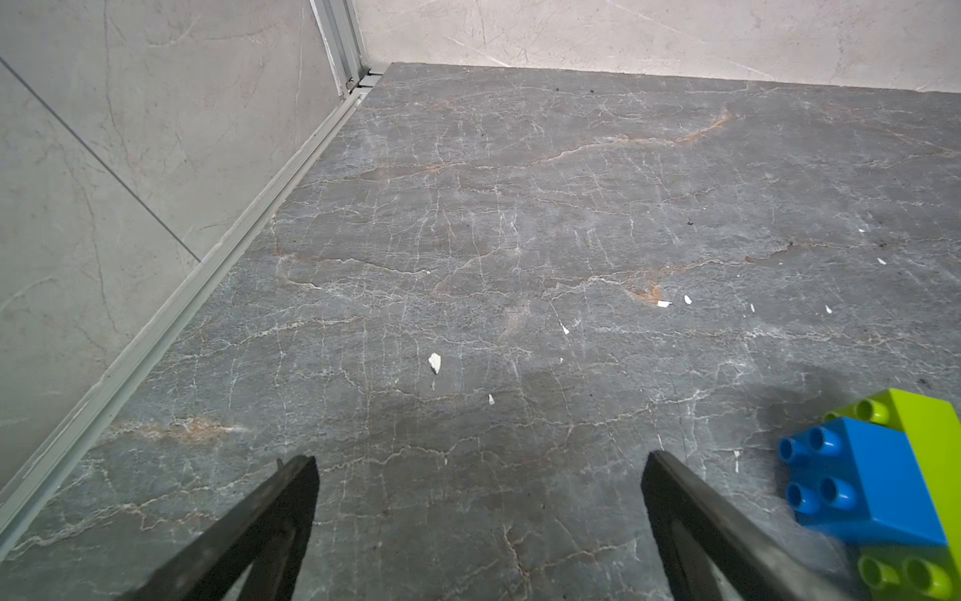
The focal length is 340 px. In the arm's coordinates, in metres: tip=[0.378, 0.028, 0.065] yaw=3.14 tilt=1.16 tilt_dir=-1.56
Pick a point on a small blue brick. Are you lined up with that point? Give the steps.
Small blue brick: pixel (856, 493)
Where the gripper would land if lowered vertically: (484, 509)
Error right in the picture ≈ 0.125 m
Error up in the picture ≈ -0.001 m
Picture right, in the arm's axes = (cos(yaw), sin(yaw)) = (cos(3.14), sin(3.14)) = (-1.000, 0.002)
Picture up, in the arm's axes = (-sin(yaw), cos(yaw)) = (-0.002, -1.000)
Move = error right × picture right + error up × picture up = 0.125 × (-1.000, 0.002) + (-0.001) × (-0.002, -1.000) = (-0.125, 0.001) m
Target = tip + move = (0.378, 0.028) + (-0.125, 0.001) = (0.253, 0.029) m
Distance to move = √((-0.125)² + 0.001²) = 0.125 m
Lined up (within 0.02 m)? 0.125 ≥ 0.02, so no
